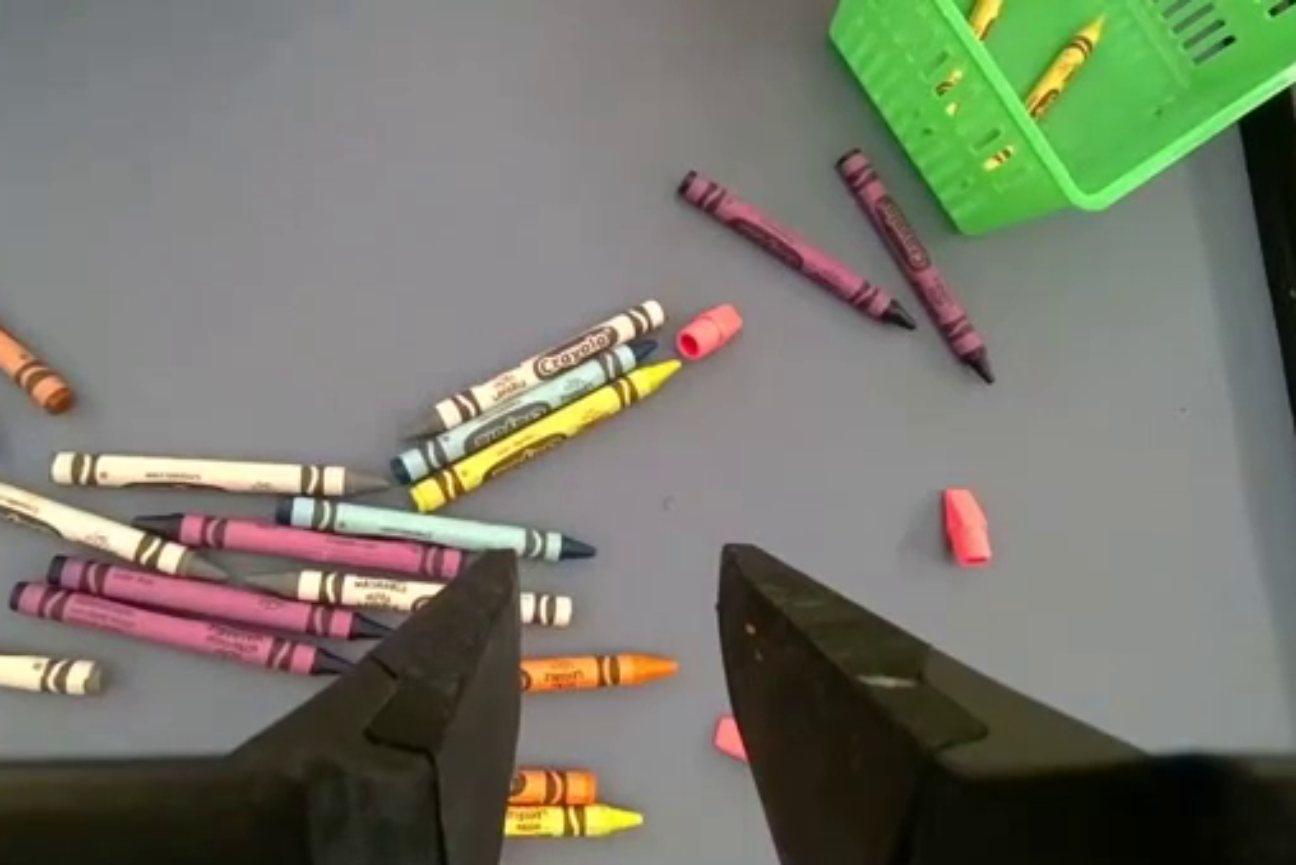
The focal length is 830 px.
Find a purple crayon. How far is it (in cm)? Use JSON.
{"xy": [858, 174], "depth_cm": 27.8}
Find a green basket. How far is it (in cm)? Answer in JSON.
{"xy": [1192, 59], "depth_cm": 30.7}
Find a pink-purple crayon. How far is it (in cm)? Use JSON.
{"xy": [258, 649], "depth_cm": 22.3}
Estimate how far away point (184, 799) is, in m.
0.035
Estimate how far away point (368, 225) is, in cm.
25.3
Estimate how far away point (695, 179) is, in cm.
26.6
